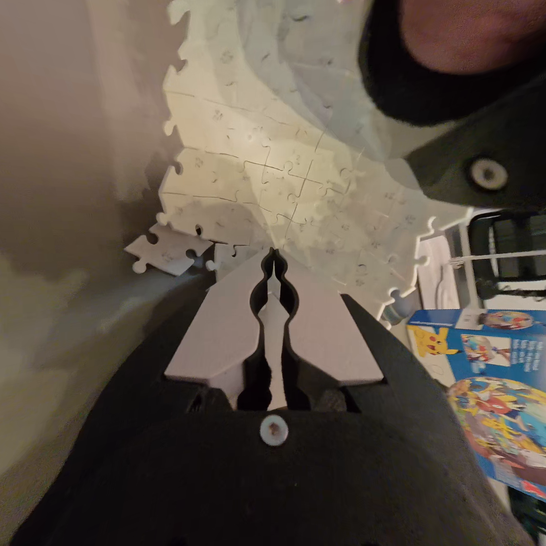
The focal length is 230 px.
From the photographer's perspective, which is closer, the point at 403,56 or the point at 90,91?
the point at 403,56

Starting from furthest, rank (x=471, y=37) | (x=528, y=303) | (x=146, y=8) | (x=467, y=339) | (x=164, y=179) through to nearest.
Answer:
1. (x=528, y=303)
2. (x=467, y=339)
3. (x=146, y=8)
4. (x=164, y=179)
5. (x=471, y=37)

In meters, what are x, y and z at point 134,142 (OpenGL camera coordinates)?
(-0.069, 0.065, -0.113)

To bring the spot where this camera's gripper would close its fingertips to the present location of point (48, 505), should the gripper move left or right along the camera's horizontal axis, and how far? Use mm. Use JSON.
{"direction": "left", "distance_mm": 42}

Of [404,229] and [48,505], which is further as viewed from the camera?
[404,229]

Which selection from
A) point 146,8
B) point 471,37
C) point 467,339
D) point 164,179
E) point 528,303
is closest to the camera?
point 471,37

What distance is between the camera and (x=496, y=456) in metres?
0.26

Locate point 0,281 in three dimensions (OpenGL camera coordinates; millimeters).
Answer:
(-97, -3, -82)

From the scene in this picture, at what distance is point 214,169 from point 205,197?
0.02 meters

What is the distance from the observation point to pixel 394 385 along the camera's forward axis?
63 millimetres

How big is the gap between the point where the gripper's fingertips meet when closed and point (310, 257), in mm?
25

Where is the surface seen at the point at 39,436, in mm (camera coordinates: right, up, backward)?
(-85, -59, -83)

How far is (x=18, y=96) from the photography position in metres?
0.09

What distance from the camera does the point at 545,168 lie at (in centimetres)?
3.2

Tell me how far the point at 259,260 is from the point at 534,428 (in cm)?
32.6

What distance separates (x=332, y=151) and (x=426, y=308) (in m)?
0.29

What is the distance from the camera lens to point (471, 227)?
58.70 inches

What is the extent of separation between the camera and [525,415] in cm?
22.7

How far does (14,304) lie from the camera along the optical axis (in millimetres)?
83

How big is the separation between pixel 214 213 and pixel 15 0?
0.358 ft

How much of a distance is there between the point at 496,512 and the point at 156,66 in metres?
0.20

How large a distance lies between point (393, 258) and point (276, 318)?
0.08 metres

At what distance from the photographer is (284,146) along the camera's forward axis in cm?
13.3

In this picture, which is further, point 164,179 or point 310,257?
point 310,257

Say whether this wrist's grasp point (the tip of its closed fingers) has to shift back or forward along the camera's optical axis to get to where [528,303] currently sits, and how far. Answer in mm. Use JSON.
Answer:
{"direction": "forward", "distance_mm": 1272}

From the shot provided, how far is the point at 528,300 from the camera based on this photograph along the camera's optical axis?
1.42 m

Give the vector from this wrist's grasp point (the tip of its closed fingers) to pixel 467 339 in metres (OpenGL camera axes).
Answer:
(0.206, -0.086, -0.091)
